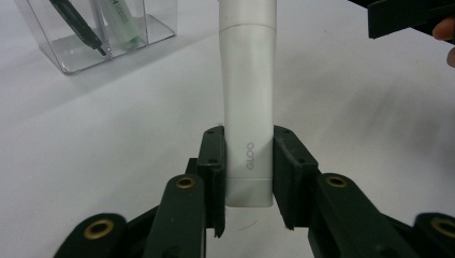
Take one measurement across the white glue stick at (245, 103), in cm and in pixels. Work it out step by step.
True size ≈ 1.6 cm
Edge pixels: (224, 103), (272, 103)
Apparent size = 272 - 224 = 48 px
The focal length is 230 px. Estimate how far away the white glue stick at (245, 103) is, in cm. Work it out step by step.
Depth = focal length × true size / apparent size = 230 × 1.6 / 48 = 7.7 cm
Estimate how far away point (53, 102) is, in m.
0.183
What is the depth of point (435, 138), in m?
0.231
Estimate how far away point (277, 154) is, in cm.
7.8
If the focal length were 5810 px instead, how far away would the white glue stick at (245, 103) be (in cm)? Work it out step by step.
Depth = focal length × true size / apparent size = 5810 × 1.6 / 48 = 193.7 cm
